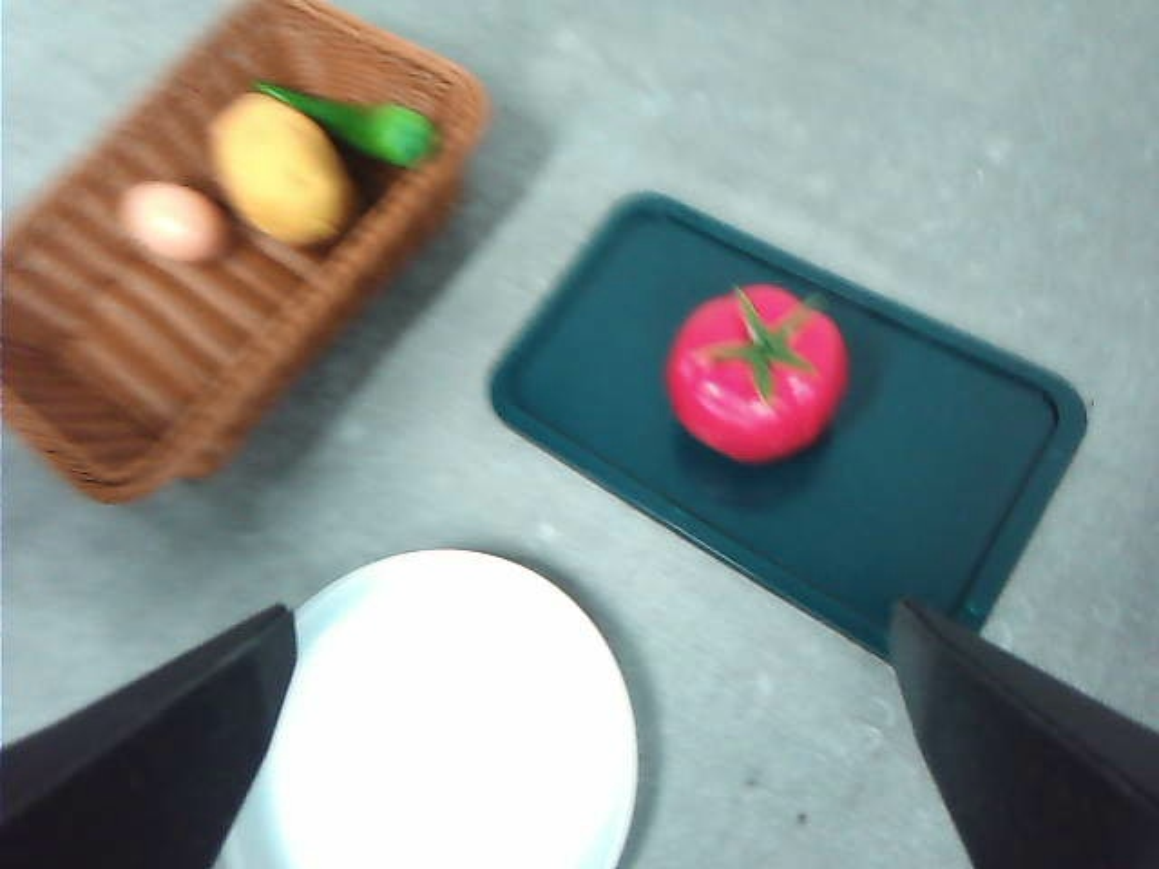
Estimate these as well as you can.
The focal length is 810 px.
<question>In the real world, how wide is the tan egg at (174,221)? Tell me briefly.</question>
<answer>About 0.040 metres.</answer>
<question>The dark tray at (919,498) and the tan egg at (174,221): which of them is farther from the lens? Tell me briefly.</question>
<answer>The tan egg, by depth.</answer>
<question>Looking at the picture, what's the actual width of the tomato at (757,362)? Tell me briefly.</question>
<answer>About 0.078 metres across.</answer>
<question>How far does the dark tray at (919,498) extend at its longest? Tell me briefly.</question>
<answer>Probably 0.264 metres.</answer>
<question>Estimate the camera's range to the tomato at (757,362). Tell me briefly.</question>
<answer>Close to 0.352 metres.</answer>
